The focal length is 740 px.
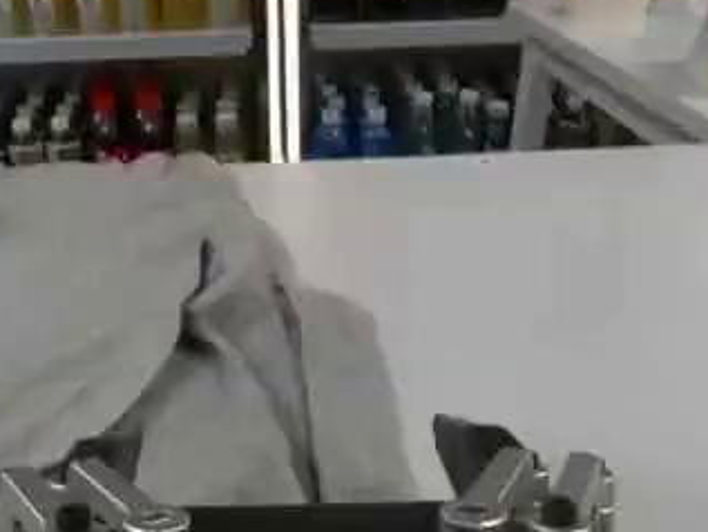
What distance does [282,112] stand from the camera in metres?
1.182

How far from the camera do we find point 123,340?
1.138ft

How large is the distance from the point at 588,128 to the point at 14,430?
4.064 ft

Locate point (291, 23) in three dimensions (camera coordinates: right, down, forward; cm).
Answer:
(-9.6, -36.0, 110.7)

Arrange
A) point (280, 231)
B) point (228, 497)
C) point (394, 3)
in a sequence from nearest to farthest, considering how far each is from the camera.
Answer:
point (228, 497), point (280, 231), point (394, 3)

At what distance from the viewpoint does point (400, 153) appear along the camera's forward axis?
4.414 ft

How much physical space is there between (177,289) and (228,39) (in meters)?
0.900

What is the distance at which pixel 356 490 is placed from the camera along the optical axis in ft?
0.911

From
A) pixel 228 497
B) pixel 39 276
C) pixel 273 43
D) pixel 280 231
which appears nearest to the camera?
pixel 228 497

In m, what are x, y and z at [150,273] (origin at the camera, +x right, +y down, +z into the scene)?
(-0.114, 0.004, 0.403)

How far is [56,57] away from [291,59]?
0.393 metres

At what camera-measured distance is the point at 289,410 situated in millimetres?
315

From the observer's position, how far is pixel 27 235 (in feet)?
1.424

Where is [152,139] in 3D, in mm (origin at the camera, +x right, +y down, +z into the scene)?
(-351, -219, 1261)

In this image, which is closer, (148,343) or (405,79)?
(148,343)

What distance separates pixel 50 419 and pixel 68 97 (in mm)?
1192

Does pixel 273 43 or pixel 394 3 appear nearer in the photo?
pixel 273 43

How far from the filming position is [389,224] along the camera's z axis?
18.48 inches

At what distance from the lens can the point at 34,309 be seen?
36.7cm

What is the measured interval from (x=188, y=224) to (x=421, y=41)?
902mm

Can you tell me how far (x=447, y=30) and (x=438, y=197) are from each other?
82.1 cm

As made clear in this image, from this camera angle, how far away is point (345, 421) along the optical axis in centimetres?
31.0

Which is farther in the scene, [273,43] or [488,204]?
[273,43]
